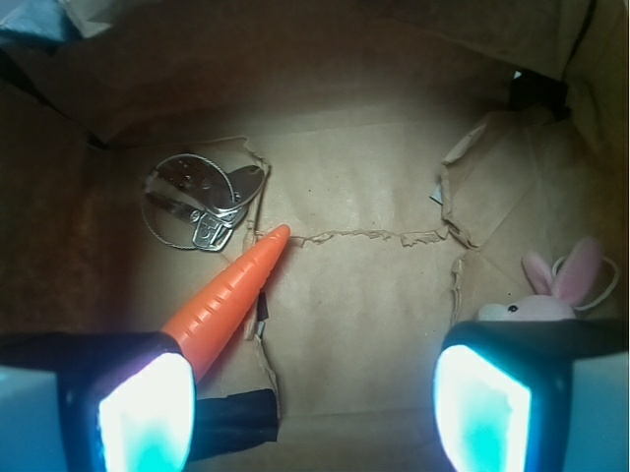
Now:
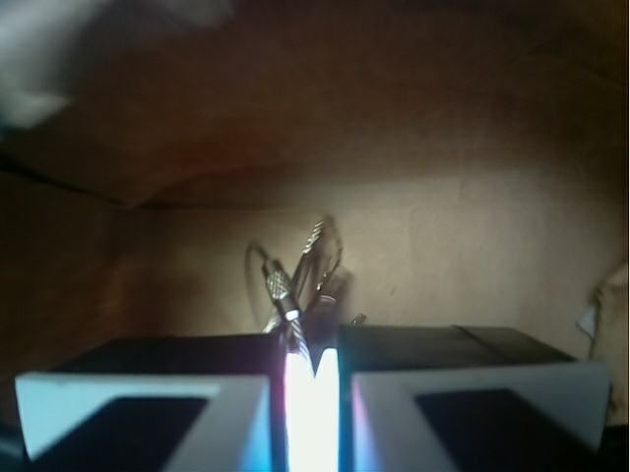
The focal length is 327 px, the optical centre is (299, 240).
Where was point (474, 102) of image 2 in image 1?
[350, 54]
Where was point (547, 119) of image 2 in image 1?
[397, 64]
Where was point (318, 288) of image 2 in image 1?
[257, 193]
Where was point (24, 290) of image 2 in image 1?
[26, 197]
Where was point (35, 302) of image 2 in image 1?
[34, 210]
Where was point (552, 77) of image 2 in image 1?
[393, 33]
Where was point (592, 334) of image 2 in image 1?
[440, 201]
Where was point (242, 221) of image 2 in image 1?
[194, 152]
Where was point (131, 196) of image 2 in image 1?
[102, 132]
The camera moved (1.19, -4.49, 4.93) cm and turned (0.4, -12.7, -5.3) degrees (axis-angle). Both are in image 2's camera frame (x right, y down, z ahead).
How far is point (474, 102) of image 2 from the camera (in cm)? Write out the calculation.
Same point in image 1: (350, 54)
Lens distortion: too large to triangulate
Depth ≈ 10.7 cm
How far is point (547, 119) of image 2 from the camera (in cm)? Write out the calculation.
Same point in image 1: (397, 64)
Lens distortion: too large to triangulate
Depth ≈ 10.6 cm
